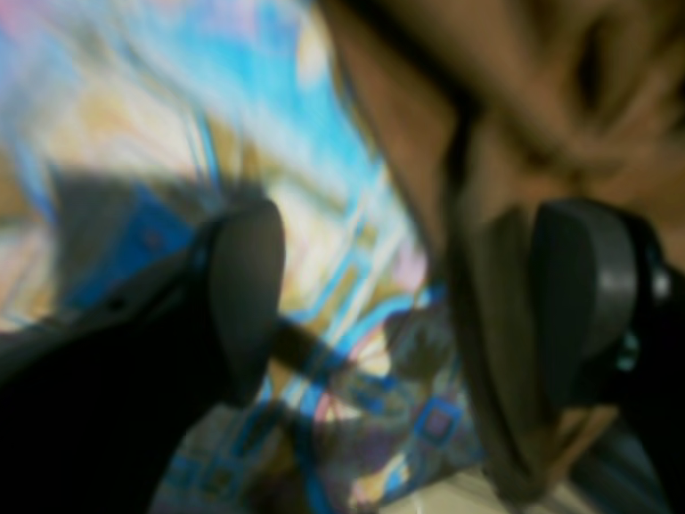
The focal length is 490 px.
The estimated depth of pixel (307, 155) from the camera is 11.8 centimetres.
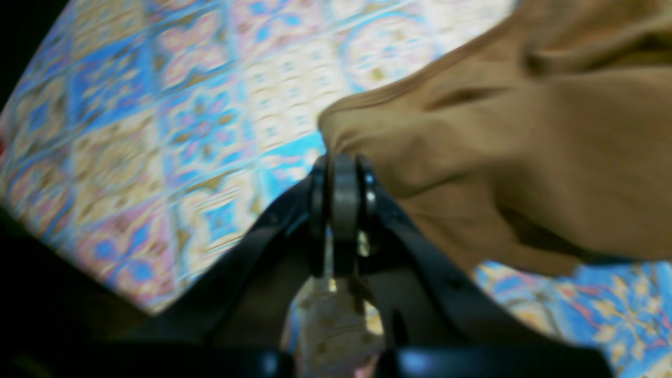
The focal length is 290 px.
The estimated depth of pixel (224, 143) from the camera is 26.0 centimetres.
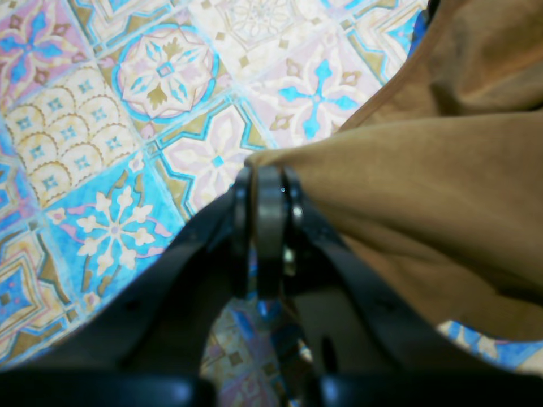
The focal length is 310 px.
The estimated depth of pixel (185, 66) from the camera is 25.0 centimetres.
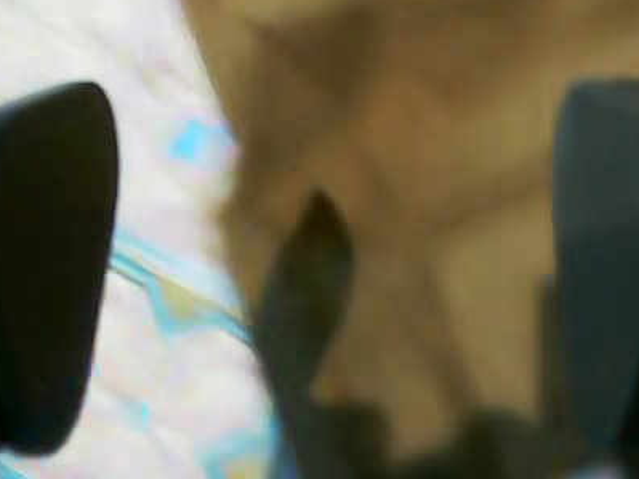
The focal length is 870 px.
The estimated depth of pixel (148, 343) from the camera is 24.4 centimetres.
